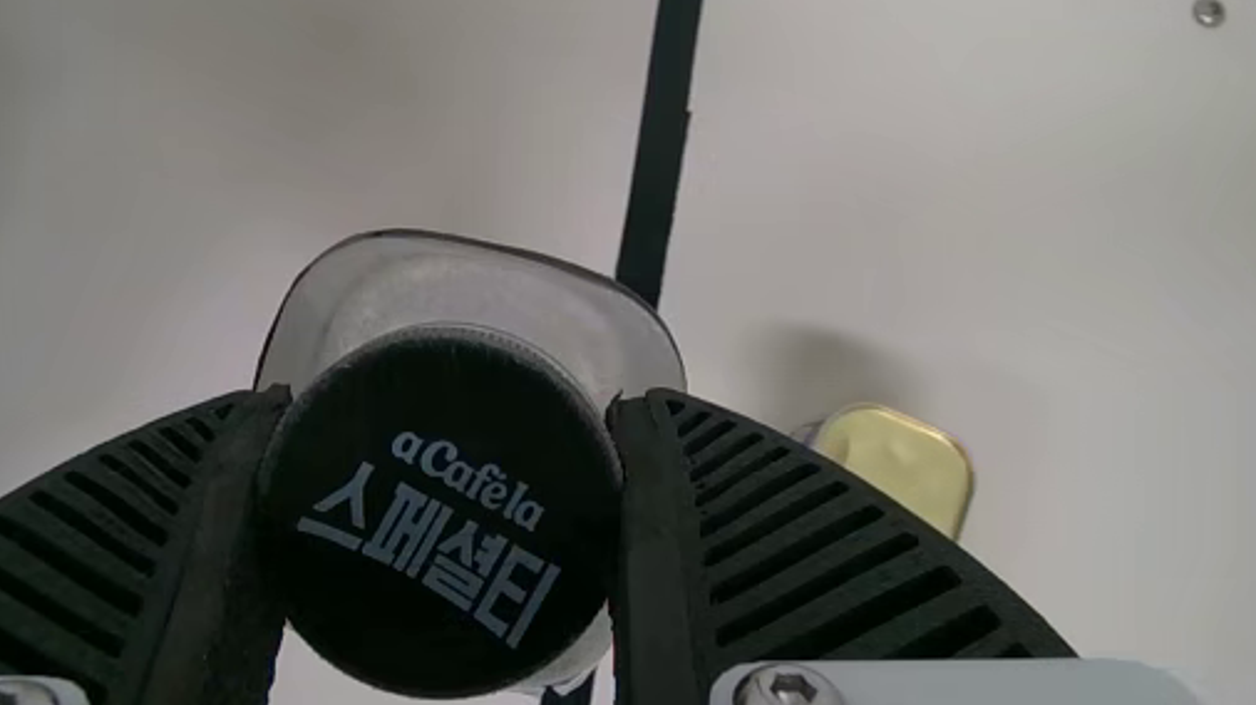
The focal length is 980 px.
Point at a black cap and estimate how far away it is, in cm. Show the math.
Position in the image: (440, 477)
Edge pixels: (439, 328), (439, 696)
Span in the image = 696 - 328 = 368 px
Physical span ≈ 3.8 cm
Depth = focal length × physical span / span in the image = 980 × 3.8 / 368 = 10.1 cm
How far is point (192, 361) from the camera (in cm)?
36.3
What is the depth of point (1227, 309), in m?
0.398
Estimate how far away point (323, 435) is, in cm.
9.9
